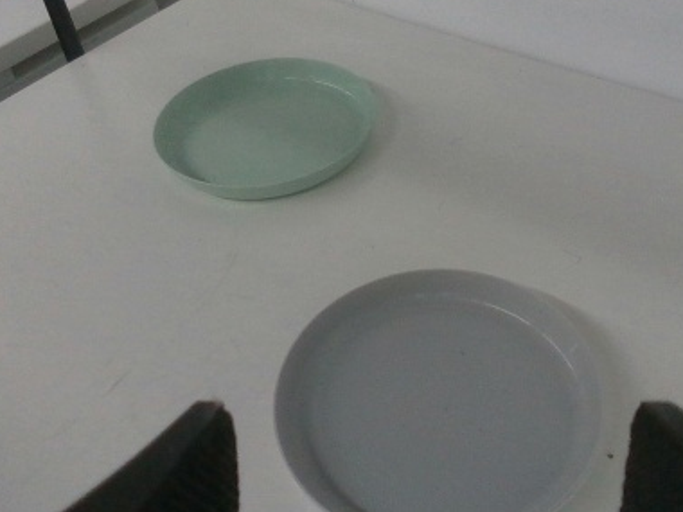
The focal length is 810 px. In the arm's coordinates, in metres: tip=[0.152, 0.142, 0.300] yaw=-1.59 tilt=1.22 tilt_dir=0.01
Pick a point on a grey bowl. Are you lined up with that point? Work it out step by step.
Grey bowl: pixel (441, 405)
Going straight down, the gripper lands: below the image
Offset right in the image: about -0.003 m
Offset up in the image: about 0.228 m
Image right, in the arm's axes = (cos(yaw), sin(yaw)) = (cos(-1.59), sin(-1.59)) = (-0.019, -1.000)
Image up, in the arm's axes = (-sin(yaw), cos(yaw)) = (1.000, -0.019)
Move = offset right * image right + offset up * image up = -0.003 * (-0.019, -1.000) + 0.228 * (1.000, -0.019) = (0.228, -0.001) m
Goal = tip + move = (0.152, 0.142) + (0.228, -0.001) = (0.380, 0.141) m
Length of the move = sqrt(0.228^2 + (-0.001)^2) = 0.228 m
Lined up (within 0.02 m)? 0.228 >= 0.02, so no
